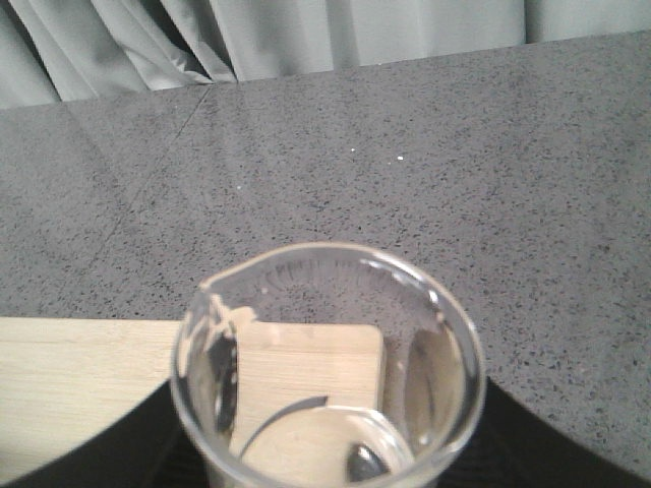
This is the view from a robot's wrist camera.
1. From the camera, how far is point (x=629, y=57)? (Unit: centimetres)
41.1 centimetres.
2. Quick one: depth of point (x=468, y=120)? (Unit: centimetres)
39.4 centimetres.
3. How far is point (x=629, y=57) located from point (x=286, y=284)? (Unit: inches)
16.9 inches.
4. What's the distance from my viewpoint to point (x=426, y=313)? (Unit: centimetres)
10.0 centimetres.
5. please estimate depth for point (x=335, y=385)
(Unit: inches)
5.2 inches.
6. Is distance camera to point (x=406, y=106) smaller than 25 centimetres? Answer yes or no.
No.
